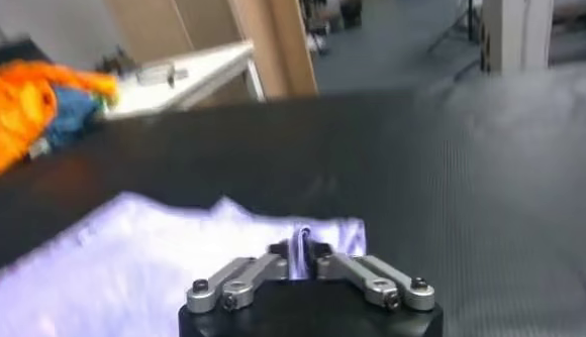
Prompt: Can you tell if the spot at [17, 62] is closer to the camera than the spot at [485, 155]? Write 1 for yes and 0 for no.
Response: 0

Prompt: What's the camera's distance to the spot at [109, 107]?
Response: The camera is 89.5 centimetres from the spot at [109, 107].

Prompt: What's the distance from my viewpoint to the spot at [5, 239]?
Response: 42.2 centimetres or so.

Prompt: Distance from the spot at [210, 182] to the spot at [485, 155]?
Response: Around 28.8 centimetres.

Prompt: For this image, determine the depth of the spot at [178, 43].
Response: That's 223.2 centimetres.

